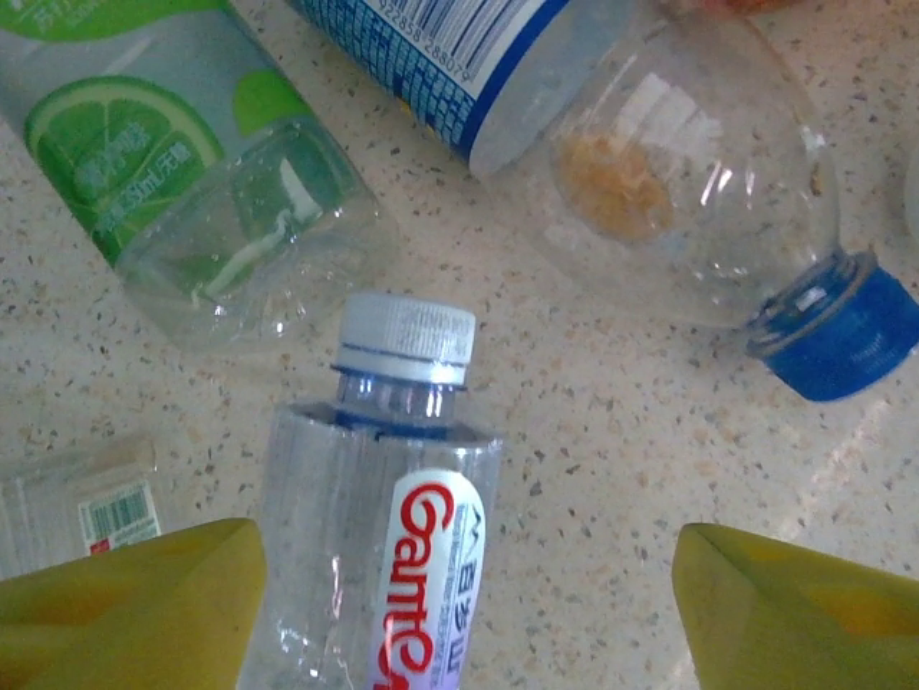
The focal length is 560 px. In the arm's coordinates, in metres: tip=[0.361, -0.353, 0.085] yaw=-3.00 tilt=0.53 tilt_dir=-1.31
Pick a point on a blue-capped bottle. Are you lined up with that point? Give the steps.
Blue-capped bottle: pixel (675, 187)
Going straight down, the gripper lands at: (475, 516)
Gap right in the image ≈ 0.041 m
Gap up in the image ≈ 0.066 m
Image right, in the arm's axes = (cos(yaw), sin(yaw)) = (cos(-3.00), sin(-3.00)) = (-0.990, -0.141)
Image up, in the arm's axes = (-sin(yaw), cos(yaw)) = (0.141, -0.990)
Move = gap right * image right + gap up * image up = 0.041 * (-0.990, -0.141) + 0.066 * (0.141, -0.990) = (-0.031, -0.071) m
Goal = tip + move = (0.361, -0.353) + (-0.031, -0.071) = (0.330, -0.424) m
Distance to move = sqrt((-0.031)^2 + (-0.071)^2) = 0.077 m
Lined up (within 0.02 m)? 0.077 >= 0.02, so no
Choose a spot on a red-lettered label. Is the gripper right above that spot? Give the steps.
Red-lettered label: pixel (425, 561)
Going straight down, the gripper lands at: (475, 516)
Gap right in the image ≈ -0.010 m
Gap up in the image ≈ -0.009 m
Image right, in the arm's axes = (cos(yaw), sin(yaw)) = (cos(-3.00), sin(-3.00)) = (-0.990, -0.141)
Image up, in the arm's axes = (-sin(yaw), cos(yaw)) = (0.141, -0.990)
Move = gap right * image right + gap up * image up = -0.010 * (-0.990, -0.141) + (-0.009) * (0.141, -0.990) = (0.009, 0.010) m
Goal = tip + move = (0.361, -0.353) + (0.009, 0.010) = (0.370, -0.343) m
Distance to move = sqrt(0.009^2 + 0.010^2) = 0.013 m
Lined up (within 0.02 m)? 0.013 < 0.02, so yes
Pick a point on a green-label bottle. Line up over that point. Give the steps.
Green-label bottle: pixel (158, 130)
Going straight down, the gripper lands at: (475, 516)
Gap right in the image ≈ -0.064 m
Gap up in the image ≈ 0.079 m
Image right, in the arm's axes = (cos(yaw), sin(yaw)) = (cos(-3.00), sin(-3.00)) = (-0.990, -0.141)
Image up, in the arm's axes = (-sin(yaw), cos(yaw)) = (0.141, -0.990)
Move = gap right * image right + gap up * image up = -0.064 * (-0.990, -0.141) + 0.079 * (0.141, -0.990) = (0.074, -0.069) m
Goal = tip + move = (0.361, -0.353) + (0.074, -0.069) = (0.435, -0.422) m
Distance to move = sqrt(0.074^2 + (-0.069)^2) = 0.101 m
Lined up before the move (within 0.02 m)? 0.101 >= 0.02, so no
